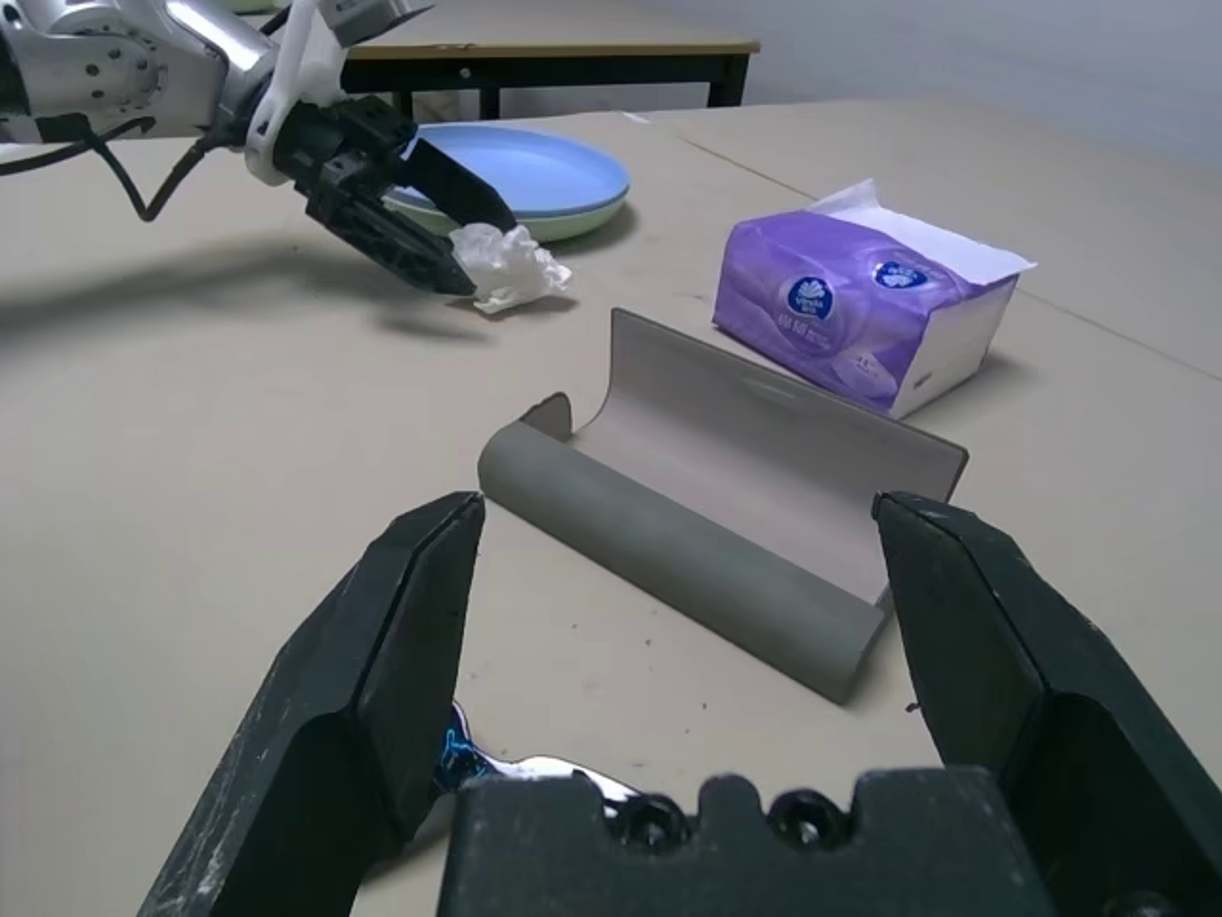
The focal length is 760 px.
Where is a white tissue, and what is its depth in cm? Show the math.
Pixel: (510, 272)
Edge pixels: (503, 233), (525, 303)
Apparent size = √((525 − 503)² + (303 − 233)²) = 73 px
Physical size ≈ 3.9 cm
Distance = focal length × physical size / apparent size = 760 × 3.9 / 73 = 40.6 cm
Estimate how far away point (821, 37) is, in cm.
156.2
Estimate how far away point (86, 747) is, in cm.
19.6
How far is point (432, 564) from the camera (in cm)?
10.1
